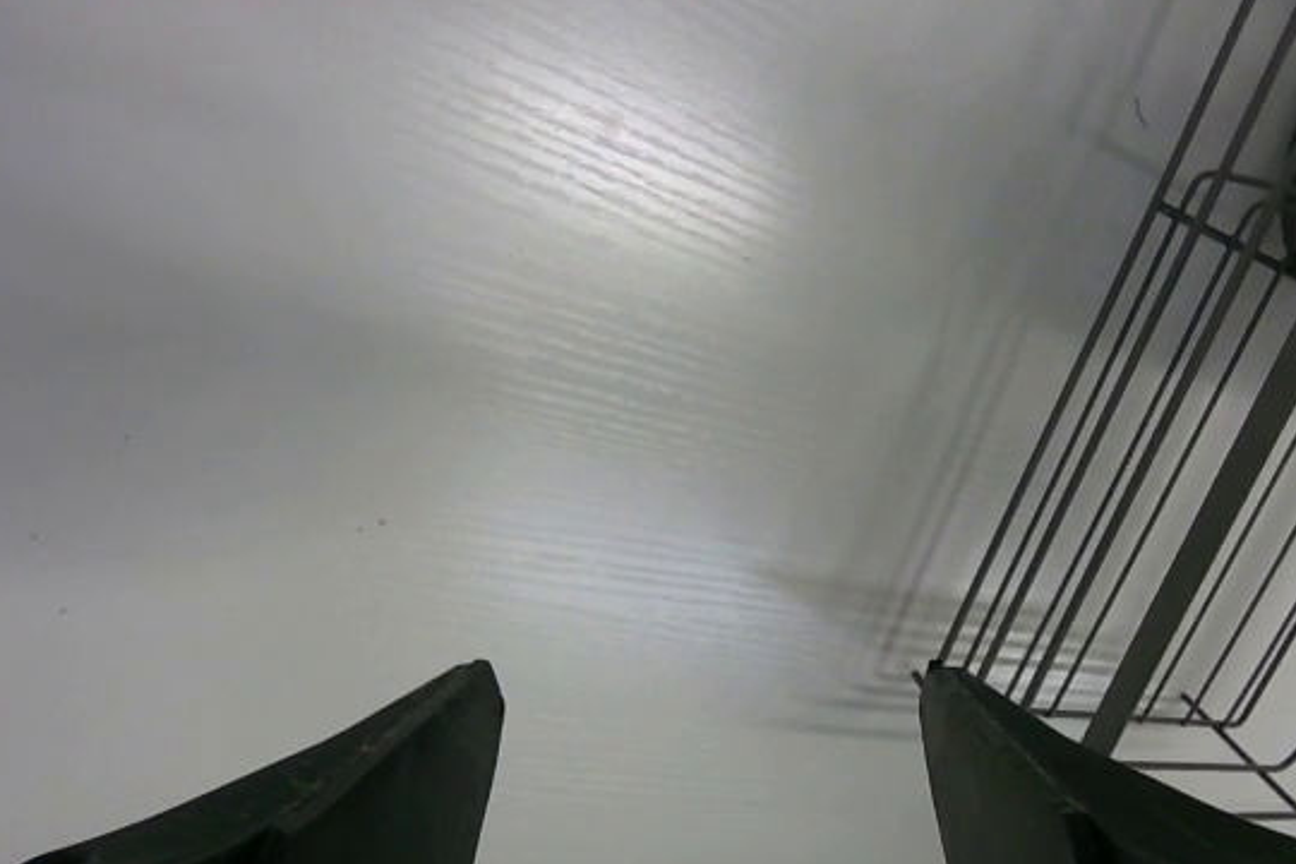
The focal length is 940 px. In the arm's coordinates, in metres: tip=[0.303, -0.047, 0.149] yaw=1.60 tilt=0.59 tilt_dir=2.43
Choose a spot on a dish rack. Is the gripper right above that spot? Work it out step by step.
Dish rack: pixel (1244, 622)
Going straight down, the gripper lands at: (514, 430)
Gap right in the image ≈ 0.336 m
Gap up in the image ≈ -0.141 m
Image right, in the arm's axes = (cos(yaw), sin(yaw)) = (cos(1.60), sin(1.60)) = (-0.029, 1.000)
Image up, in the arm's axes = (-sin(yaw), cos(yaw)) = (-1.000, -0.029)
Move = gap right * image right + gap up * image up = 0.336 * (-0.029, 1.000) + (-0.141) * (-1.000, -0.029) = (0.131, 0.340) m
Goal = tip + move = (0.303, -0.047) + (0.131, 0.340) = (0.434, 0.293) m
Distance to move = sqrt(0.131^2 + 0.340^2) = 0.364 m
Lined up (within 0.02 m)? 0.364 >= 0.02, so no
